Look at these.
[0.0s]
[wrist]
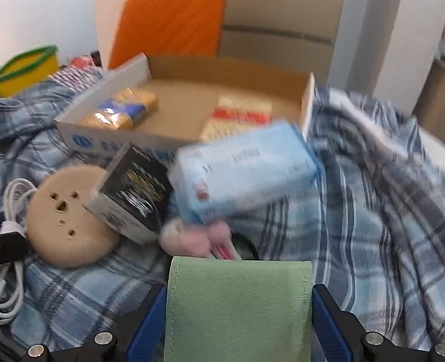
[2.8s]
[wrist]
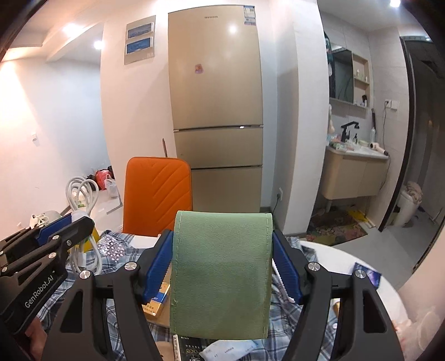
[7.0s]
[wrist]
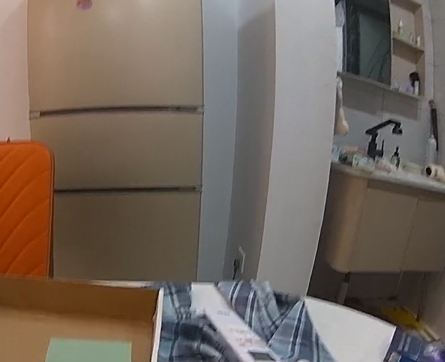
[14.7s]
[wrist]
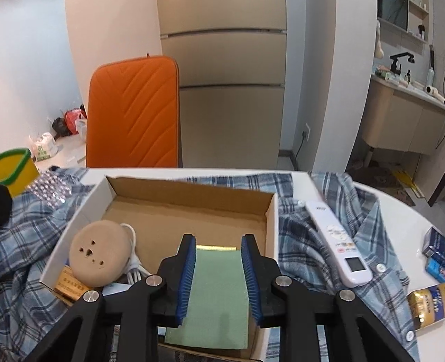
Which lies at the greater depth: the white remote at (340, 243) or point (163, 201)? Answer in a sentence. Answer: Point (163, 201) is farther.
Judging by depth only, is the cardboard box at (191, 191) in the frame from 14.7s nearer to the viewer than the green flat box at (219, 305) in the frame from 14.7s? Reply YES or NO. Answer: NO
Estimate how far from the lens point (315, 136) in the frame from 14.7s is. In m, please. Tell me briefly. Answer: Roughly 1.120 meters from the viewpoint.
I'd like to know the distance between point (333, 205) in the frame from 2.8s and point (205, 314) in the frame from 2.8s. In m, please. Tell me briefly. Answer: Around 2.089 meters.
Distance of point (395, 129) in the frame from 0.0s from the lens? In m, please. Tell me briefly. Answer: Somewhere near 0.276 meters.
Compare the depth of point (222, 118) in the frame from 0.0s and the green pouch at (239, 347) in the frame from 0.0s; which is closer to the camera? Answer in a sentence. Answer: The green pouch at (239, 347) in the frame from 0.0s sits closer.
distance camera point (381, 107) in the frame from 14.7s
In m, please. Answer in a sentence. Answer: I'd say 0.872 meters.
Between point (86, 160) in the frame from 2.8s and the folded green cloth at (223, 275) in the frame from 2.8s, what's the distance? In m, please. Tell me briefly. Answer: Roughly 3.348 meters.
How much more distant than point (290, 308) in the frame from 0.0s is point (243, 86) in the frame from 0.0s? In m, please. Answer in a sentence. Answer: That's about 0.223 meters.
